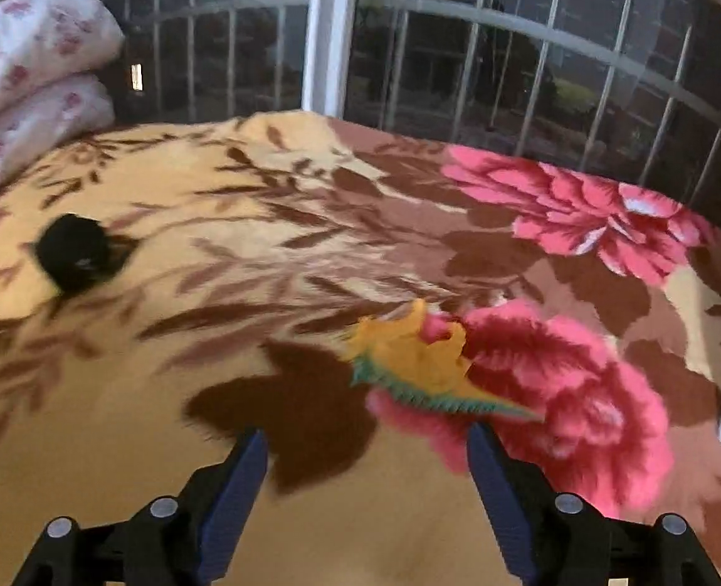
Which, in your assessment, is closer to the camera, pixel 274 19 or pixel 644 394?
pixel 644 394

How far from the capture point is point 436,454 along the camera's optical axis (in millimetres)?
185

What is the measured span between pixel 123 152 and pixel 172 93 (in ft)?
1.131

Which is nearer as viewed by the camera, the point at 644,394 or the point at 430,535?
the point at 430,535

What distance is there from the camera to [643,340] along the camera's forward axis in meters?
0.261

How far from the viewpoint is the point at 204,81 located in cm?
67.2

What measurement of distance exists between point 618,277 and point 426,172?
0.247 metres

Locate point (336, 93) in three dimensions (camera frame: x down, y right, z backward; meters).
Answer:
(-0.283, -0.034, -0.493)

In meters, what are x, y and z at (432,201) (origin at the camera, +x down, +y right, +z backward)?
(-0.096, 0.074, -0.389)

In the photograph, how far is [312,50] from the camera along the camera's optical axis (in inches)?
17.95

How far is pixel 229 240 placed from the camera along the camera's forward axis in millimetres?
309

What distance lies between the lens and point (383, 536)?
0.150 metres

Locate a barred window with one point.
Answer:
(459, 44)

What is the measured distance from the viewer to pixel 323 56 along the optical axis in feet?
1.508

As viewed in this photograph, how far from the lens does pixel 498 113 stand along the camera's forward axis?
546 mm

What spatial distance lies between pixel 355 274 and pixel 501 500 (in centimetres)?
22.2

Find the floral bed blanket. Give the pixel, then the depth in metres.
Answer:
[145, 452], 0.169 metres

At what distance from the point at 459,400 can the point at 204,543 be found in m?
0.156
